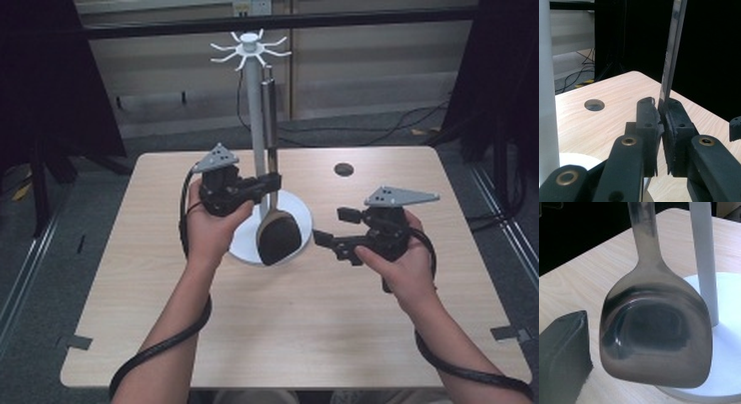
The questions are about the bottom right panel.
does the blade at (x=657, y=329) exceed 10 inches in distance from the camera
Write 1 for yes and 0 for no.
0
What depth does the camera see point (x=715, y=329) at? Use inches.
12.5 inches
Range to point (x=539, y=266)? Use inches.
41.9 inches
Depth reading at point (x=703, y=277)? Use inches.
11.0 inches
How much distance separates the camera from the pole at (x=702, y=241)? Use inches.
9.9 inches
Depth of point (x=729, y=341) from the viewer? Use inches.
11.8 inches
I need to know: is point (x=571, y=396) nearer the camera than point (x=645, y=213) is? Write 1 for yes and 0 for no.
1
